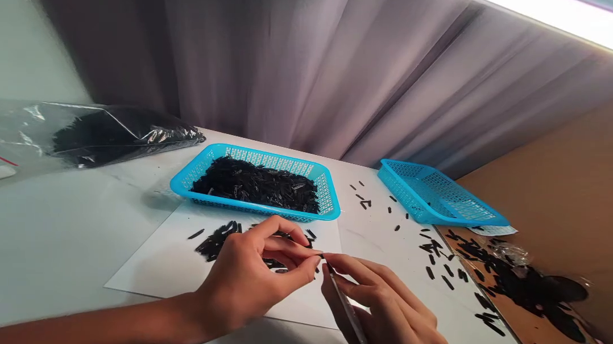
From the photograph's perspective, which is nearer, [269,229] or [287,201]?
[269,229]

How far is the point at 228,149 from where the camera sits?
38.7 centimetres

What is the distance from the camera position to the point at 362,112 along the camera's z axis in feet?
1.622

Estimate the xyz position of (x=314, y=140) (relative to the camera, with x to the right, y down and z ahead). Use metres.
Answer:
(0.023, -0.135, 0.597)

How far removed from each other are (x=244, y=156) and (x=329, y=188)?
0.215m

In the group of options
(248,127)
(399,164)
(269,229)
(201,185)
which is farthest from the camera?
(399,164)

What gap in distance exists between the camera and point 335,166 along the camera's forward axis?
0.579m

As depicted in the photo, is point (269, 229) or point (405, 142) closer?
point (269, 229)

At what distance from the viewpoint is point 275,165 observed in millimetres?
423

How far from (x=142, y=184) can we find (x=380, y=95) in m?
0.563

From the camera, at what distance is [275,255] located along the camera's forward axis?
18.1cm

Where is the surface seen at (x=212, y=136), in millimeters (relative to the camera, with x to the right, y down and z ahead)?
(-286, -145, 508)

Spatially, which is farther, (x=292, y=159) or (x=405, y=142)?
(x=405, y=142)

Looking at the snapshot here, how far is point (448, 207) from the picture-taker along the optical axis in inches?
22.15

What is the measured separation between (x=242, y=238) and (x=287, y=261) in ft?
0.232

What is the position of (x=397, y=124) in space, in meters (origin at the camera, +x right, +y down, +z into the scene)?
(0.232, -0.165, 0.520)

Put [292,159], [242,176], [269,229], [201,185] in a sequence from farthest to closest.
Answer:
[292,159]
[242,176]
[201,185]
[269,229]

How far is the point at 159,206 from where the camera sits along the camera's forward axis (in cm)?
25.7

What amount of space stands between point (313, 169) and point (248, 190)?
19.4cm

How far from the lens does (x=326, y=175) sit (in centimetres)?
41.3

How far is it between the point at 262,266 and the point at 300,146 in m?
0.539

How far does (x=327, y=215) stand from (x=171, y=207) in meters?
0.263

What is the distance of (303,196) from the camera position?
356 mm
